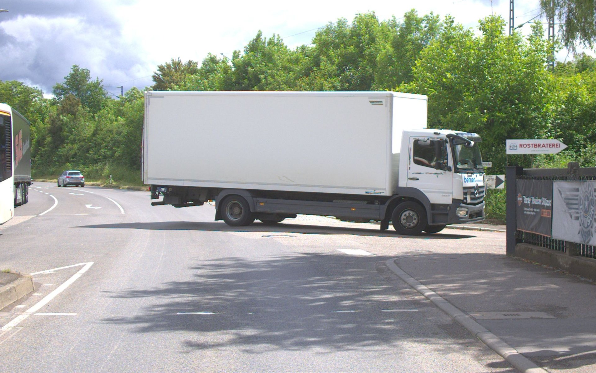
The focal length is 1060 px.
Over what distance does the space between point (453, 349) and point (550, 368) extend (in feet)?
4.05

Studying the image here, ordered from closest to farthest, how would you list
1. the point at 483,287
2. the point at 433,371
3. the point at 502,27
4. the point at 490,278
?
1. the point at 433,371
2. the point at 483,287
3. the point at 490,278
4. the point at 502,27

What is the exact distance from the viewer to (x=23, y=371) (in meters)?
7.84

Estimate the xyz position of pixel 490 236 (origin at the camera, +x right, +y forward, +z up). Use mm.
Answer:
(5041, 27491, -1377)

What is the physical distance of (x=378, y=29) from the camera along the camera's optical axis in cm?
4894

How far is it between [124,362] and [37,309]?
3228 mm

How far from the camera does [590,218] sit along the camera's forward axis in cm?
1370

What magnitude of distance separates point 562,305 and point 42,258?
385 inches

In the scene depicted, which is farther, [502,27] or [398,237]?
[502,27]

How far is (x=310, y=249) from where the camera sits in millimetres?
19835

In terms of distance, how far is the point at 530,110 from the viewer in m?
36.0

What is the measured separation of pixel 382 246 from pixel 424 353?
12580mm

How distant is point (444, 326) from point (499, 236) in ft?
59.4

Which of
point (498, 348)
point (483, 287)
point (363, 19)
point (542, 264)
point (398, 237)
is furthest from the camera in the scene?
point (363, 19)

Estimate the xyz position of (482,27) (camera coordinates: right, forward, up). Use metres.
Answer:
(6.06, 34.55, 4.99)

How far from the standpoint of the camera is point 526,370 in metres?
7.76

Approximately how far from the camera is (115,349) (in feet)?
28.9

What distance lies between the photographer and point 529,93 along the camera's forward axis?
3626cm

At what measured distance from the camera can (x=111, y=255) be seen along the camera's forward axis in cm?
1841

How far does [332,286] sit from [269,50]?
166 feet

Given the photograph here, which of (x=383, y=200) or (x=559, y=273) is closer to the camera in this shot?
(x=559, y=273)

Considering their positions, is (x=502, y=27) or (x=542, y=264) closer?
(x=542, y=264)

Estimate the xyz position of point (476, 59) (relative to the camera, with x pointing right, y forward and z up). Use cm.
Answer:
(589, 3480, 401)
